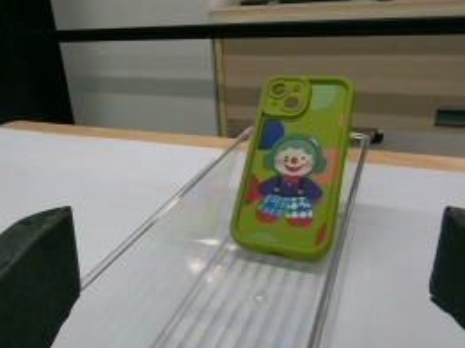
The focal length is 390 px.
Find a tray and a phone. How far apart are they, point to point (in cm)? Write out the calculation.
Tray: pixel (199, 340), depth ≈ 22.2 cm
Phone: pixel (291, 181), depth ≈ 29.1 cm
Gap in the image plane ≈ 11.4 cm
Depth gap = 29.1 − 22.2 = 6.9 cm
Distance = √(gap in the image plane² + depth gap²) = √(11.4² + 6.9²) = 13.3 cm
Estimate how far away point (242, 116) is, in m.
1.612
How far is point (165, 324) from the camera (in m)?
0.234
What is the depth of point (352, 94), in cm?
30.1
